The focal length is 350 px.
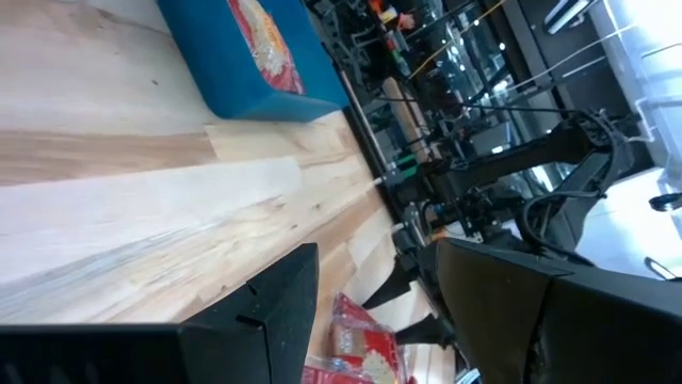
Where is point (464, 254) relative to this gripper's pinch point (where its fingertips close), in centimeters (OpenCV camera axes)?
(2.0, -0.4, -2.3)

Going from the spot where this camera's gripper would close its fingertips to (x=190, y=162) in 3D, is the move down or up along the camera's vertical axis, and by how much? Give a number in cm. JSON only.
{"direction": "up", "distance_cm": 4.4}

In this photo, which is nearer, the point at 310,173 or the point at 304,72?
the point at 310,173

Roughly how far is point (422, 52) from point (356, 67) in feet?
2.046

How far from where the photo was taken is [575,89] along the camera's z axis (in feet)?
9.325

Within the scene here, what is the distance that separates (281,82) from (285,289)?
0.347 metres

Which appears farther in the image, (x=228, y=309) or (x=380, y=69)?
(x=380, y=69)

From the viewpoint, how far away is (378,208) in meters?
0.660

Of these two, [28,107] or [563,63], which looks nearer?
[28,107]

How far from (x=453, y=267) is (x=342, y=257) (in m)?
0.357

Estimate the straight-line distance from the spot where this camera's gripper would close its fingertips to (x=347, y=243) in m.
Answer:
0.365

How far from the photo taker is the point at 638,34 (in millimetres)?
2536

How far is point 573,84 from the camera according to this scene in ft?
9.312

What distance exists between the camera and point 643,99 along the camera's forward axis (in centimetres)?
263.5

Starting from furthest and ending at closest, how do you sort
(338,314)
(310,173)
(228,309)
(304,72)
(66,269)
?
(304,72)
(310,173)
(338,314)
(66,269)
(228,309)

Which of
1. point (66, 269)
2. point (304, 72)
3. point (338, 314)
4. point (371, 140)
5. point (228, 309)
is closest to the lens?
point (228, 309)

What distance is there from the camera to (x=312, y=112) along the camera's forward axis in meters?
0.448

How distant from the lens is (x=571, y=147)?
566 millimetres

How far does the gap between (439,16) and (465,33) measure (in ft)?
0.859

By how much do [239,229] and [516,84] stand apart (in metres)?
3.217

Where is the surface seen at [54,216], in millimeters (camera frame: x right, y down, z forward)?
(-142, 10, 169)

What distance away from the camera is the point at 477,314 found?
80mm

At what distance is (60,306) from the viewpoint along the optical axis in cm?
15.5

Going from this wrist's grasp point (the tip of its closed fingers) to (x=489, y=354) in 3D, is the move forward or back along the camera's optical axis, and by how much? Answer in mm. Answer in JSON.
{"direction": "back", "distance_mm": 34}

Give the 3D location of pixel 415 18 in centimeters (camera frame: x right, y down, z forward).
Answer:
(61.4, -150.4, 293.2)

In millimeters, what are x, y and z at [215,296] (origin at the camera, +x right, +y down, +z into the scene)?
(-88, 70, 238)

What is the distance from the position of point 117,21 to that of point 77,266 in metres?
0.195
